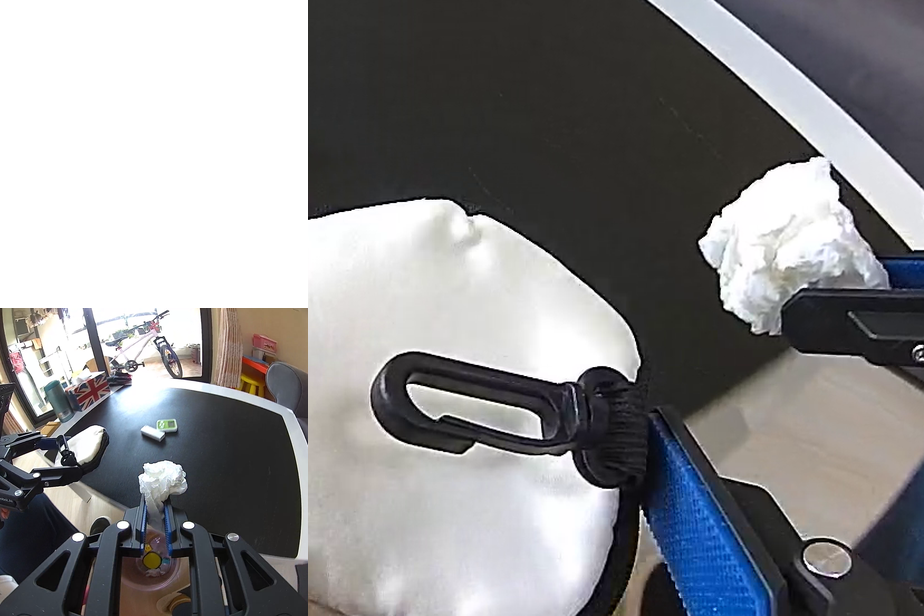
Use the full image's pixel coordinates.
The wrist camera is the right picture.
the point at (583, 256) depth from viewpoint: 306 mm.
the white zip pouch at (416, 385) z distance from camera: 104 mm.
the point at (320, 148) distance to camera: 288 mm.
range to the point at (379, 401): 97 mm.
